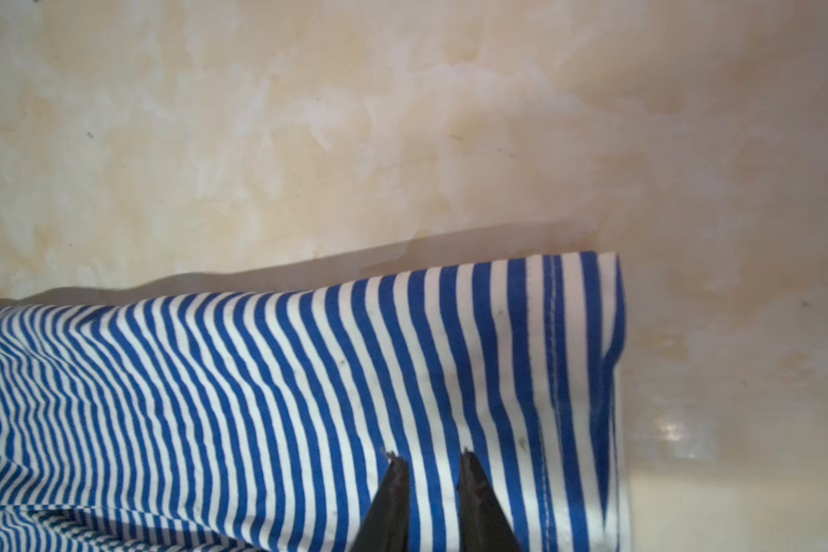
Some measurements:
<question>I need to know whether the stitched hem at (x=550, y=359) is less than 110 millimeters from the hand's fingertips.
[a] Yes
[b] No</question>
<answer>a</answer>
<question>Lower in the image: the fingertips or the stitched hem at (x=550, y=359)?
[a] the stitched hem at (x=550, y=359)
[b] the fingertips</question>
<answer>b</answer>
